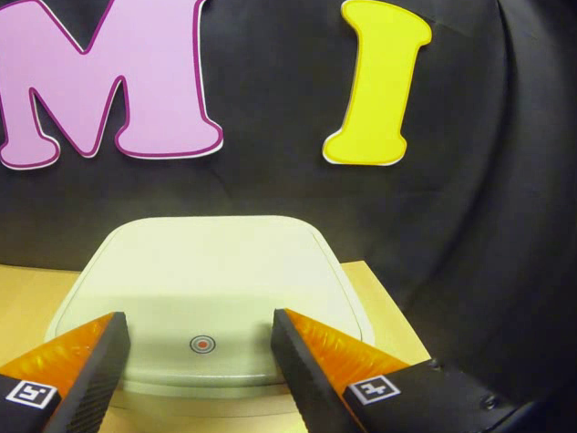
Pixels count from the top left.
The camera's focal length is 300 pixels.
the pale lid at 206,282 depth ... 19 cm.
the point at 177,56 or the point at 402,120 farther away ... The point at 402,120.
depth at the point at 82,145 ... 31 cm.
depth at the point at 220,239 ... 25 cm.
